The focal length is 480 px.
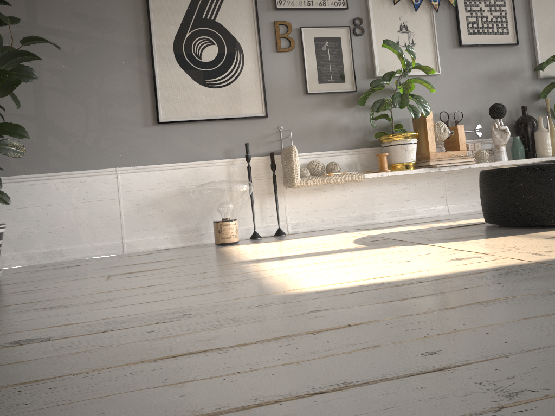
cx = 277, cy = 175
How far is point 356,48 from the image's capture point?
384 centimetres

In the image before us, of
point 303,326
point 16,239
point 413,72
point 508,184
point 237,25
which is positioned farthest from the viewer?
point 413,72

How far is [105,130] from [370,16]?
2230 millimetres

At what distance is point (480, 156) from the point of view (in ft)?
12.4

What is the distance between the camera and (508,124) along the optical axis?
4.14 meters

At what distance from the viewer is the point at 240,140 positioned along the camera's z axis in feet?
11.7

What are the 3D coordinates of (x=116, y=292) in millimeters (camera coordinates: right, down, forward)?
(-627, 455, 1865)

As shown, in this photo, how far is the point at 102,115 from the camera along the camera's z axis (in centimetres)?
335

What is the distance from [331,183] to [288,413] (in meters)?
2.74

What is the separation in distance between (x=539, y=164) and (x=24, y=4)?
338cm

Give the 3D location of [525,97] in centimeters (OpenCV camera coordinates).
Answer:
(217, -68, 420)

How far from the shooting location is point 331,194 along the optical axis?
3721 mm

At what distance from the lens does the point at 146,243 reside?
3.36m

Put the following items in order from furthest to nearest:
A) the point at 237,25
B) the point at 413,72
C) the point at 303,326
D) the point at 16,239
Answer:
1. the point at 413,72
2. the point at 237,25
3. the point at 16,239
4. the point at 303,326

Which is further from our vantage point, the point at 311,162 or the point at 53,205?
the point at 311,162

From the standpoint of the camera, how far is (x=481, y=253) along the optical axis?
193 cm

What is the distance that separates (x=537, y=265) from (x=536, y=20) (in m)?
3.44

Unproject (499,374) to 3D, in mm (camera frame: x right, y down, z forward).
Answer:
(365, 327, 789)

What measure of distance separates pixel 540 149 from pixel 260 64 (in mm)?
2358

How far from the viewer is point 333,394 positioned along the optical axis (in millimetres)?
769

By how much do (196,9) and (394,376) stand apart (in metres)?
3.23

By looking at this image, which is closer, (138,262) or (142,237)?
(138,262)
